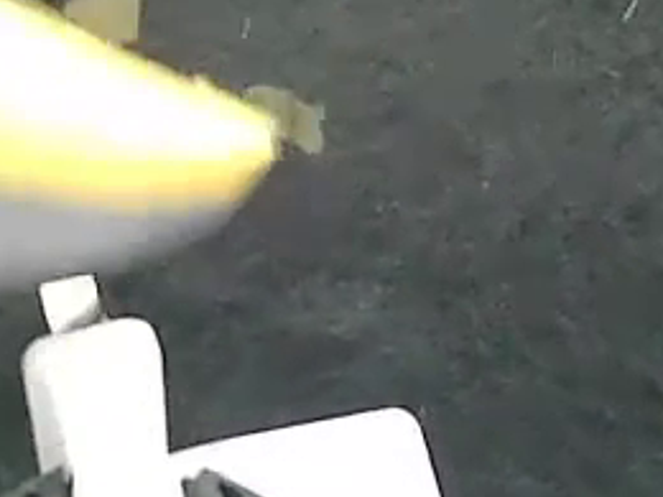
Tell me which of the point at (363,294) and the white plug seen at (100,406) is more distant from the lens.
The point at (363,294)
Of the two, the point at (355,352) and the point at (82,172), which is closest to the camera?
The point at (82,172)
Find the distance between the point at (240,240) and the camera. A rough figure will do.
About 8 inches
Give me the depth of the point at (24,294). A rough figure will do.
About 8 inches
From the camera, how far is the point at (253,396)? A rough figure will do.
About 8 inches
Quick sanity check: the point at (427,159) more than 5.9 inches out from the camera?
Yes
How much is the distance from the white plug seen at (100,406) to the point at (240,240)? A rough figure will do.
About 3 inches
